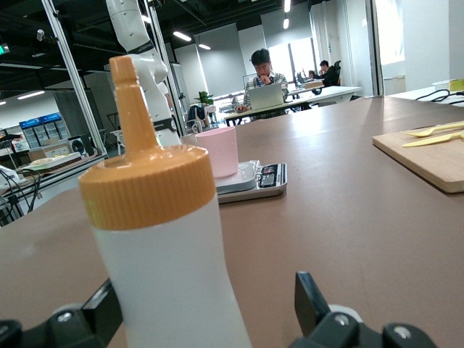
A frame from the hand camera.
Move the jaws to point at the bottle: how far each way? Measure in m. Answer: 0.019 to the left; 0.059 up
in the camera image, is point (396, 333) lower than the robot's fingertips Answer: yes
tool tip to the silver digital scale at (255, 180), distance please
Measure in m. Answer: 0.333
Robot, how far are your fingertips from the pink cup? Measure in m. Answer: 0.346
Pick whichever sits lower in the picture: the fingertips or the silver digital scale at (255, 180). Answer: the fingertips
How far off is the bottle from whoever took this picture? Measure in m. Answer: 0.098
